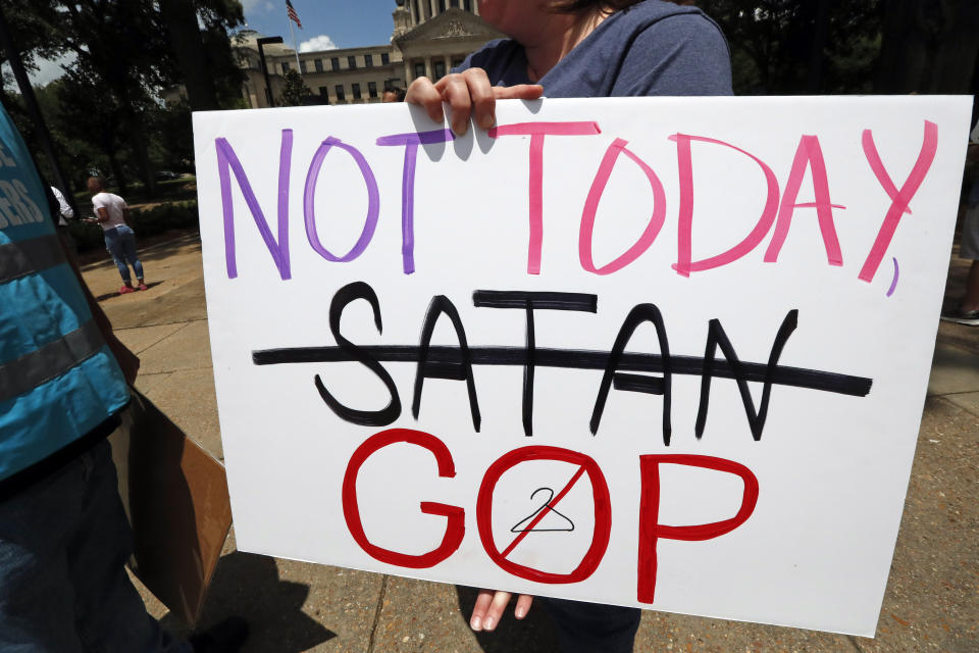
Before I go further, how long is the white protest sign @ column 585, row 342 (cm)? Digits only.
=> 69.0
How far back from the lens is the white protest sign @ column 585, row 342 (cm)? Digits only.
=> 55.5
